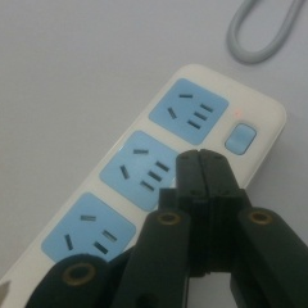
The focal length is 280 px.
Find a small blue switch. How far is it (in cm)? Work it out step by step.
Pixel: (240, 138)
Edges: (231, 132), (249, 144)
Size in pixels = sqrt((249 - 231)^2 + (144 - 132)^2) = 22 px
Actual size: about 1.1 cm
Distance from the camera = focal length * actual size / size in pixels = 280 * 1.1 / 22 = 14.0 cm
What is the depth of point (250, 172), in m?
0.138
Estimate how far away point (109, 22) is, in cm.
22.9
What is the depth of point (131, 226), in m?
0.130
